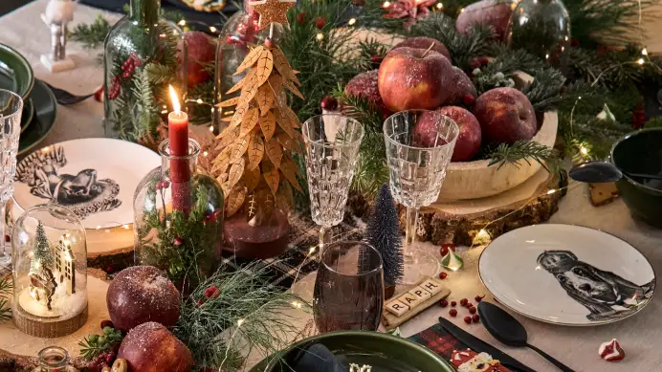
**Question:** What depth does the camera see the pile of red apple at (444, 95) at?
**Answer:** About 2.22 metres.

